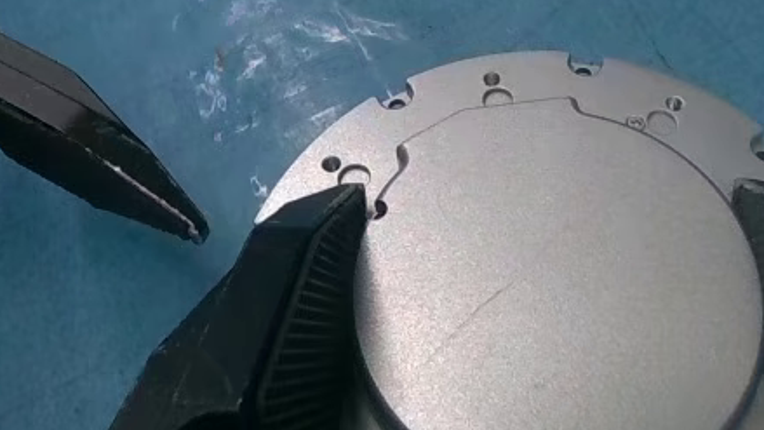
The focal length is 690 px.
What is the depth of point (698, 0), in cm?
19.1
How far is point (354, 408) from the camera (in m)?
0.087
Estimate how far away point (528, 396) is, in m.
0.082
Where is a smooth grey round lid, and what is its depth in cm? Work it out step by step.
Location: (557, 293)
Edge pixels: (367, 232), (745, 400)
Size in the image = √((745 - 367)² + (400 - 232)²) = 414 px
Actual size ≈ 5.4 cm
Depth = focal length · actual size / size in the image = 690 · 5.4 / 414 = 9.0 cm
